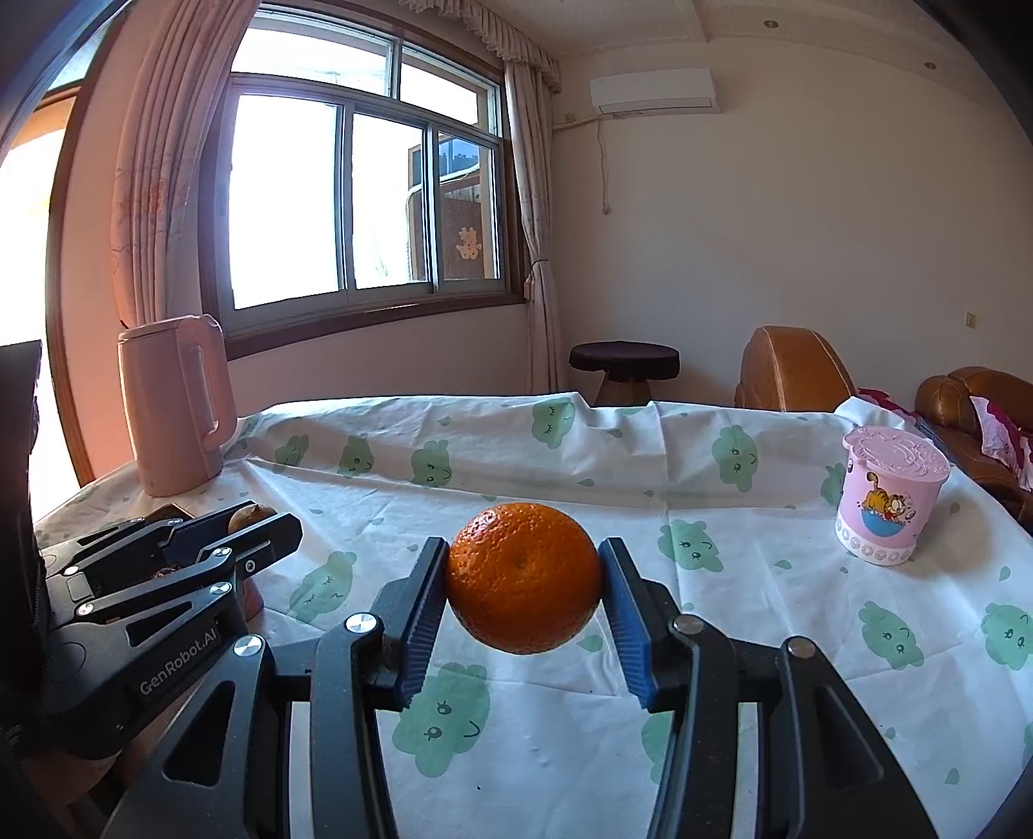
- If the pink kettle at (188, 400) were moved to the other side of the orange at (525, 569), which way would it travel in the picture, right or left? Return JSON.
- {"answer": "right"}
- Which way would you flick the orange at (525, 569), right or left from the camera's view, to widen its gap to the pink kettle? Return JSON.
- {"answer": "right"}
